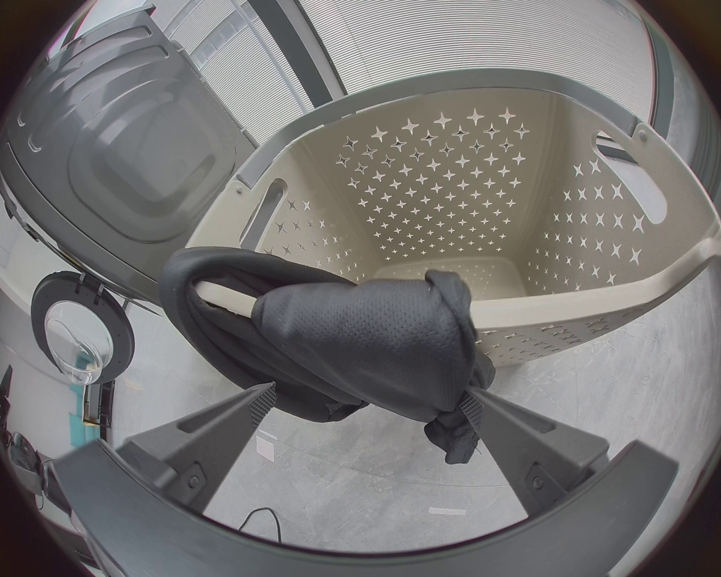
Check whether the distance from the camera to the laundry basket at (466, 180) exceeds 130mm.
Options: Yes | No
Yes
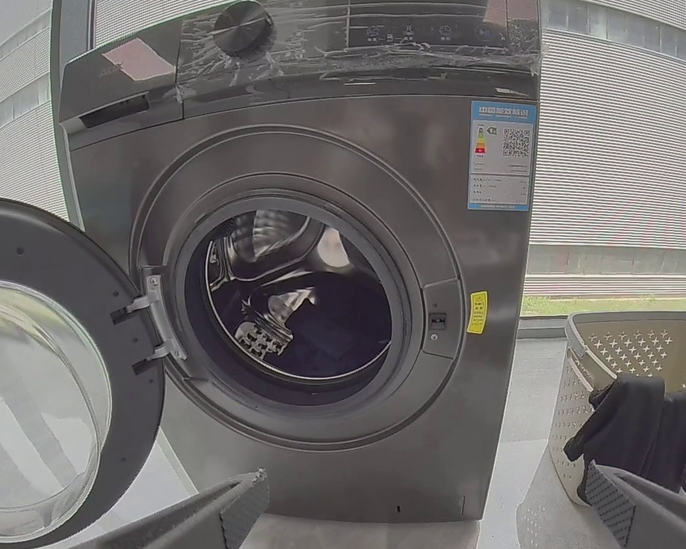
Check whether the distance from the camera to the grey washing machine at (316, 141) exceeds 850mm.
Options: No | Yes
No
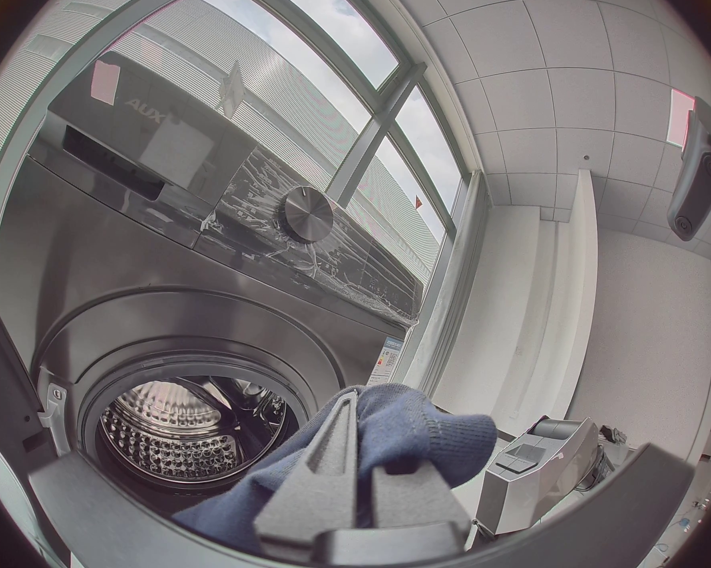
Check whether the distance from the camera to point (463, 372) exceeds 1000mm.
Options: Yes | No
Yes
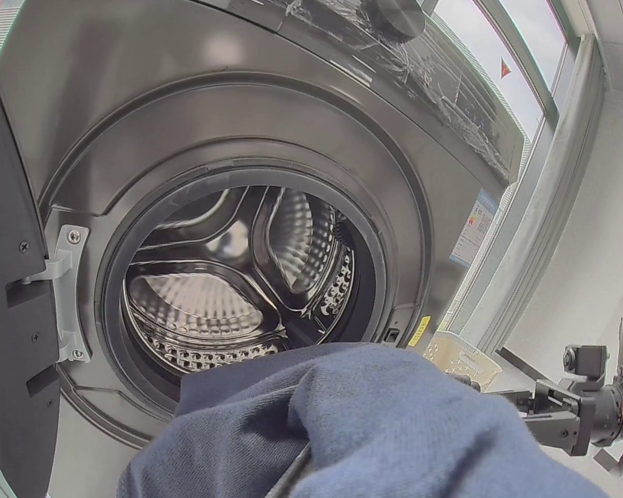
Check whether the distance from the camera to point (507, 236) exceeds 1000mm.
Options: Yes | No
Yes
